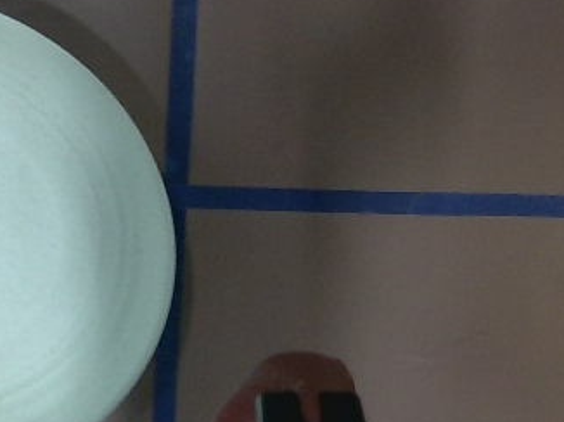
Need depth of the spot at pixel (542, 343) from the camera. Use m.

Roughly 0.368 m.

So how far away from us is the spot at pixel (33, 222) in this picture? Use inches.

Roughly 12.6 in.

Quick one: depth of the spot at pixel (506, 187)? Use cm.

Roughly 34.2 cm.

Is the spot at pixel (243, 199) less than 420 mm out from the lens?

Yes.

